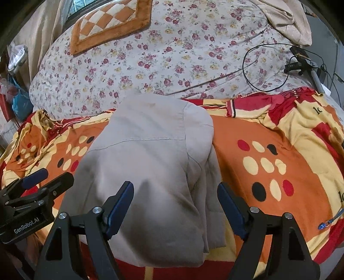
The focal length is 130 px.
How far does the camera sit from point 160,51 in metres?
0.395

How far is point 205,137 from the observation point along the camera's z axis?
17.8 cm

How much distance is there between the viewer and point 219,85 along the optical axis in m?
0.399

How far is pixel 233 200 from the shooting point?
8.0 cm

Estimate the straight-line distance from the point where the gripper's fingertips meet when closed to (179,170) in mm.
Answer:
17

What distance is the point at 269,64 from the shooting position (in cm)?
34.4

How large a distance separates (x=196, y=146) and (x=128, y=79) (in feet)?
1.274

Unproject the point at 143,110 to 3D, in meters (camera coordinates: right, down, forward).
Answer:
(-0.057, -0.066, 0.229)

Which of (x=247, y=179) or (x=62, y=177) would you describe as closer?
(x=62, y=177)

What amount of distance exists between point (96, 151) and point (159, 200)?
0.135 m

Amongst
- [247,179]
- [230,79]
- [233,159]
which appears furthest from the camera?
[230,79]

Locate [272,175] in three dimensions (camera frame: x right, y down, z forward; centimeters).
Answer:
(17.9, 5.1, 19.0)

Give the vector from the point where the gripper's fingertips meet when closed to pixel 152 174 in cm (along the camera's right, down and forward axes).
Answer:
(-2.4, -0.8, 0.8)

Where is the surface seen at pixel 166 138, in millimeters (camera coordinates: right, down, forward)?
(-11, -12, 180)

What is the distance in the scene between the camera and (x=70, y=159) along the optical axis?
0.274 metres

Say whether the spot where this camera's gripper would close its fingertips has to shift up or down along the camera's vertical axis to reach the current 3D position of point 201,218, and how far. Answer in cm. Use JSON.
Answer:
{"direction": "down", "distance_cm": 3.8}

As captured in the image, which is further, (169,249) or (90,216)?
(169,249)

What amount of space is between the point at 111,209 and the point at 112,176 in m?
0.085

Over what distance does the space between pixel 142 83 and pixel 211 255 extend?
0.485m

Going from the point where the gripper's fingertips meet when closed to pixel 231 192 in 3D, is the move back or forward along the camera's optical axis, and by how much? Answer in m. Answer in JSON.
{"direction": "back", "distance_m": 0.038}

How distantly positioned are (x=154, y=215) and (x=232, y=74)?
1.542 feet

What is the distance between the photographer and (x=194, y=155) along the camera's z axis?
0.159 metres

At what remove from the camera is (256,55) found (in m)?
0.337

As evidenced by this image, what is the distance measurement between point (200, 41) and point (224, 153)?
0.422 meters

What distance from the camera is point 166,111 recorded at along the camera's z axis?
8.43 inches

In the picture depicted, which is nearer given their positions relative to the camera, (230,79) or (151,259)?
(151,259)

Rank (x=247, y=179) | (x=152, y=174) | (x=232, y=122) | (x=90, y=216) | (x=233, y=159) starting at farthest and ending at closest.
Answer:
1. (x=232, y=122)
2. (x=233, y=159)
3. (x=247, y=179)
4. (x=152, y=174)
5. (x=90, y=216)
